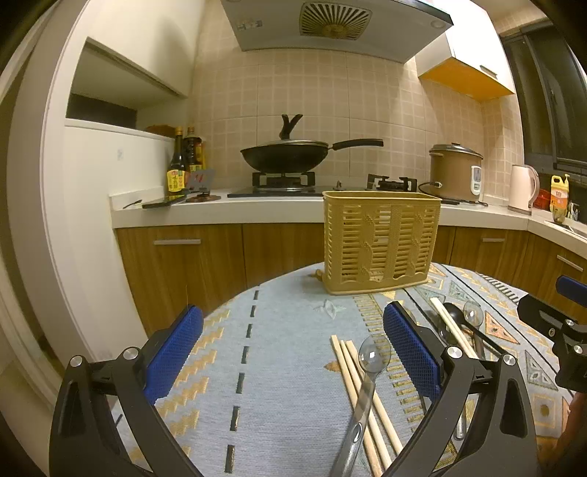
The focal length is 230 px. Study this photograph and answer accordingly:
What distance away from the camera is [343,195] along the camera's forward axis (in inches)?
13.53

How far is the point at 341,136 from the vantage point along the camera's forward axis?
98.8 cm

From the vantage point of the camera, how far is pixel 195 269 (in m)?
0.547

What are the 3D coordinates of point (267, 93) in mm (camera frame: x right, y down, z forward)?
(-124, -726, 915)

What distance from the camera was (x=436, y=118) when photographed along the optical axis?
94.3 cm

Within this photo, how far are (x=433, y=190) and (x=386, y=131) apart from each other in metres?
0.389

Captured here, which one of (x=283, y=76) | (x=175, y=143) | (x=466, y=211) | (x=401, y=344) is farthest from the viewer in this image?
(x=283, y=76)

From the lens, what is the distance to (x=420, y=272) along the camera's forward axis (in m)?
0.332

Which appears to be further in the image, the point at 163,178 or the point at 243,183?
the point at 243,183

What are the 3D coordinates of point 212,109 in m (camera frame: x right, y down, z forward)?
(-0.400, -0.659, 0.926)

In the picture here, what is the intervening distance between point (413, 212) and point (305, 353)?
236 millimetres

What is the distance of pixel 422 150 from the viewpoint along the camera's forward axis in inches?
39.42

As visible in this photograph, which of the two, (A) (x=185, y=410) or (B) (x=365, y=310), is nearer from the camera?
(A) (x=185, y=410)

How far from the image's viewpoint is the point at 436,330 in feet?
0.749

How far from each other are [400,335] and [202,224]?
50.3 cm

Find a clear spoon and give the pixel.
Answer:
(363, 389)

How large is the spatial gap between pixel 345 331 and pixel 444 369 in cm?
20.1

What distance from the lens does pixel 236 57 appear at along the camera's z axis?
33.09 inches
